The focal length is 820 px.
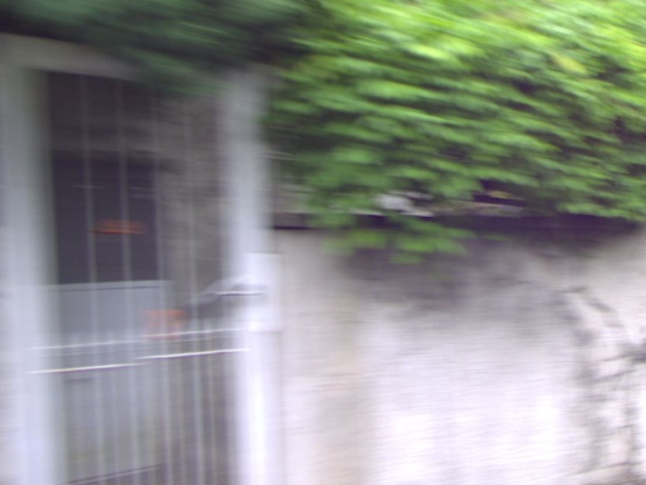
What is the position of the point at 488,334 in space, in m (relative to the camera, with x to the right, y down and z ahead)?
(0.97, 0.52, 4.71)

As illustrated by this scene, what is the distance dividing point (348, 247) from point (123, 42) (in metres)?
1.59

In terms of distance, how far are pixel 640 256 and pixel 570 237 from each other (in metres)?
0.76

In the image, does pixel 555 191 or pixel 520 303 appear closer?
pixel 555 191

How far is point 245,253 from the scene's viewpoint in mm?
4109

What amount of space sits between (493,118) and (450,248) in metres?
0.77

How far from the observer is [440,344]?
4527 millimetres

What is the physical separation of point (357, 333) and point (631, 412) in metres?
2.27

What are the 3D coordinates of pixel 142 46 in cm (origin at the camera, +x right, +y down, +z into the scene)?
(-64, -69, 325)

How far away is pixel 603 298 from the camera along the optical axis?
5.20 m

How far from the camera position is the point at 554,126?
4.31 m

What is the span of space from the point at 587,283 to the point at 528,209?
62cm

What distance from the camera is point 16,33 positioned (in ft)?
11.2

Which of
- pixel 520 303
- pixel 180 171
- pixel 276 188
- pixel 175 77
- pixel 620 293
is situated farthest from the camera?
pixel 620 293

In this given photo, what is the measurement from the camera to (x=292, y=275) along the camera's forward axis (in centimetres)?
411

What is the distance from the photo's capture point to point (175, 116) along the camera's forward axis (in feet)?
12.8

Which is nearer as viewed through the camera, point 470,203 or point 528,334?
point 470,203

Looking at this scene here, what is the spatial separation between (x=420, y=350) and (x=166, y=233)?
2.14 metres

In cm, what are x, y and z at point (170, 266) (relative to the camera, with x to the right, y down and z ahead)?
(-100, 17, 580)

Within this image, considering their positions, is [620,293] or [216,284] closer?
[216,284]

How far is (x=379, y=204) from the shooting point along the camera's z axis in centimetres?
397

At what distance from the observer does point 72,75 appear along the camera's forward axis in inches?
145

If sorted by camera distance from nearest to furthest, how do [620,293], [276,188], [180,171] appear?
[180,171], [276,188], [620,293]
